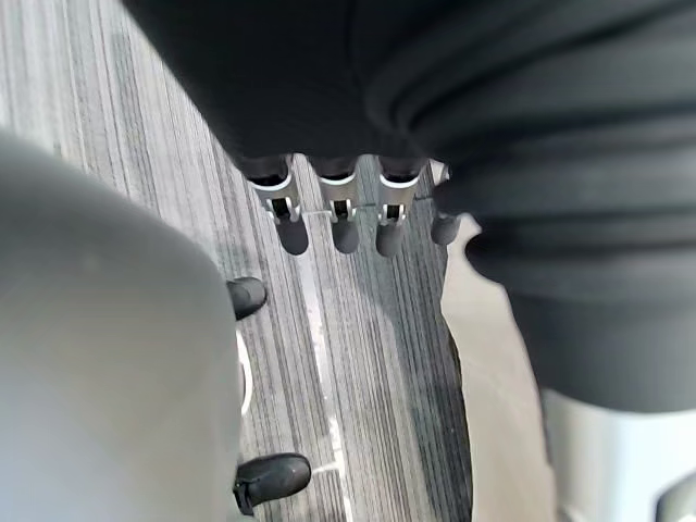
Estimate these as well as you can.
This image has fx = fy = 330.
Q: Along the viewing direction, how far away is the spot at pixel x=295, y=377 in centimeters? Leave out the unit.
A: 57.5
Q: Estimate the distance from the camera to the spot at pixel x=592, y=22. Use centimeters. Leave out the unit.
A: 4.2
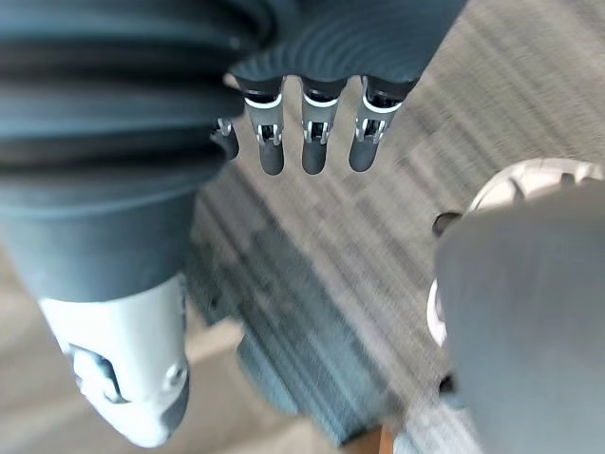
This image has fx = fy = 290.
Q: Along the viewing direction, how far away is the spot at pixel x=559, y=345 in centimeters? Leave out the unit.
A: 14.7
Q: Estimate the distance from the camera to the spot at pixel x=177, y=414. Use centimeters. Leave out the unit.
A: 9.3
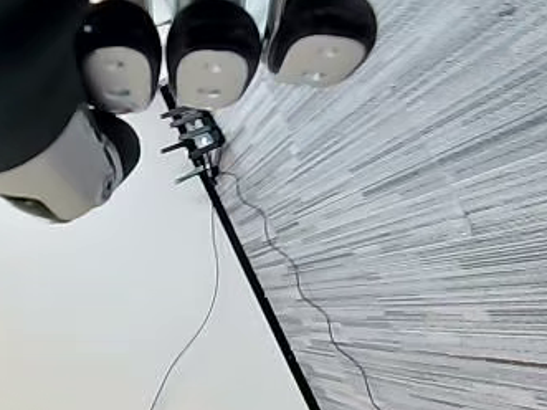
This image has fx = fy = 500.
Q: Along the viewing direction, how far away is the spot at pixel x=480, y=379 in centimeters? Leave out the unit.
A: 120.9
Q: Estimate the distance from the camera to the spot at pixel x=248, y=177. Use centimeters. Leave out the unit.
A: 184.5
